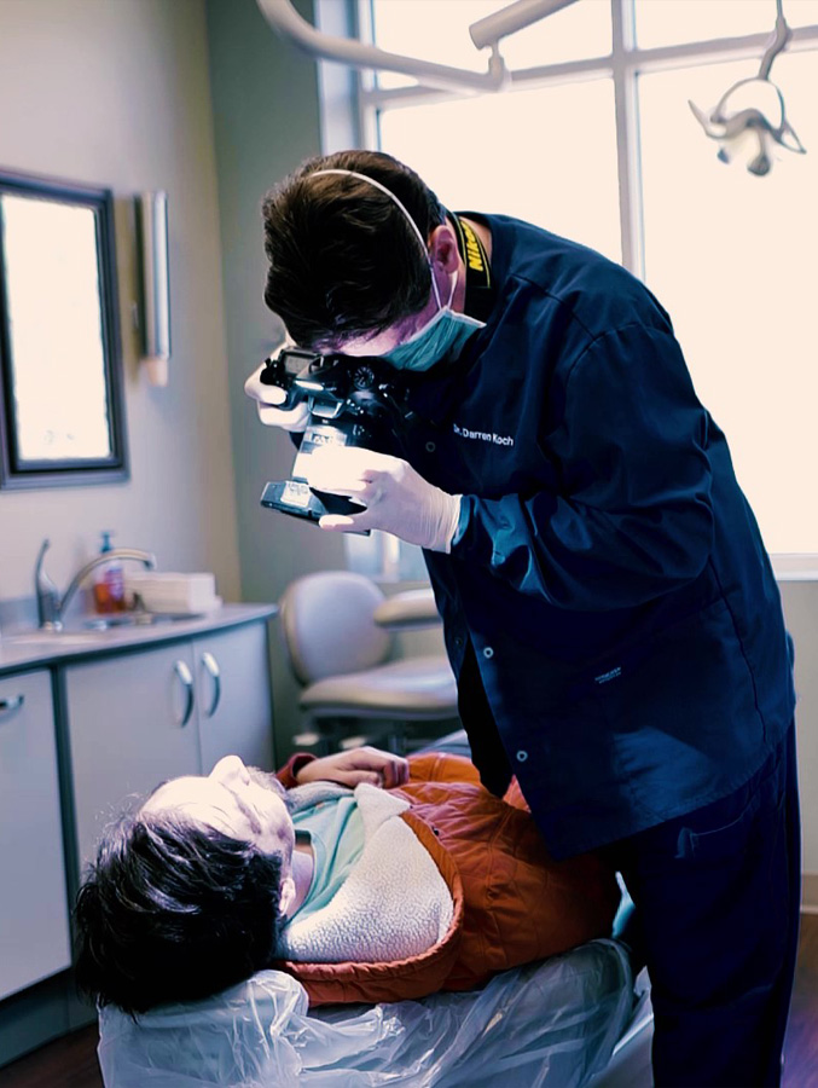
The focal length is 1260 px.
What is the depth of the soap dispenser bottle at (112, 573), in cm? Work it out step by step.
Endpoints: (103, 530), (110, 615)
Actual span ≈ 22.3 cm
Span in the image = √((110 − 103)² + (615 − 530)²) = 85 px
Depth = focal length × actual span / span in the image = 1260 × 22.3 / 85 = 330.6 cm
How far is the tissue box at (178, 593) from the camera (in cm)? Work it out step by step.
Endpoints: (126, 593), (219, 597)
Actual span ≈ 24.0 cm
Span in the image = √((219 − 126)² + (597 − 593)²) = 93 px
Depth = focal length × actual span / span in the image = 1260 × 24.0 / 93 = 325.2 cm
